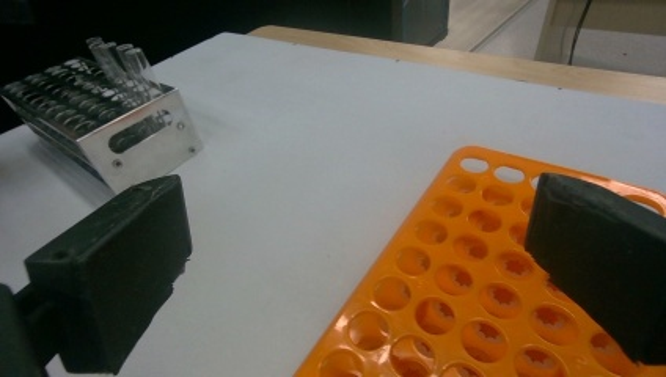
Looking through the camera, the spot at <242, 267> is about 0.254m away.
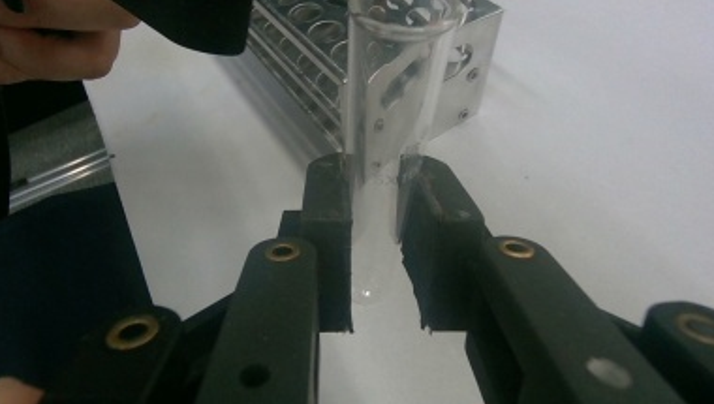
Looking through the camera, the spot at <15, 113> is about 1.089m away.
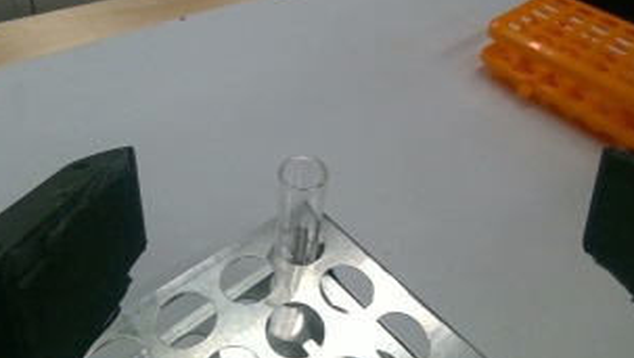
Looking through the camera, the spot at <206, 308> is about 0.144m away.
